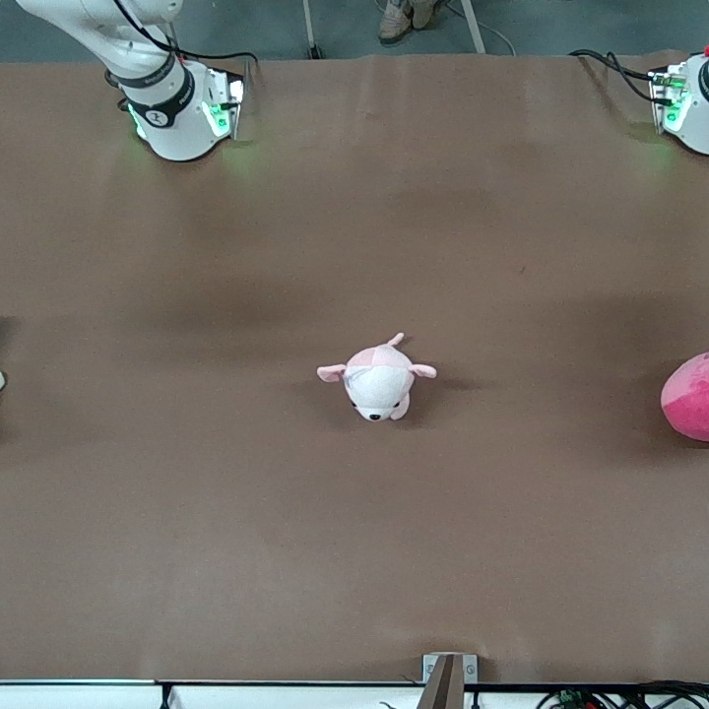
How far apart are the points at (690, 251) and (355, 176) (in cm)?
65.4
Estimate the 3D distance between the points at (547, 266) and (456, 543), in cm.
52.0
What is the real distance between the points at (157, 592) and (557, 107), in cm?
114.7
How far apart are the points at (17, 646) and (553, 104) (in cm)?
133.3
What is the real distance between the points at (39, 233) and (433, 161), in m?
0.765
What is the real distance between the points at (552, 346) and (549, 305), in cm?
7.9
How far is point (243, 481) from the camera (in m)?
1.069
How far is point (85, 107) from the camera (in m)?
1.345
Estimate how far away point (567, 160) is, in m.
1.283
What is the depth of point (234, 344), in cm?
115.5
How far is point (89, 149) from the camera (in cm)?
130.5
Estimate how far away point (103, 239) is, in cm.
123.3
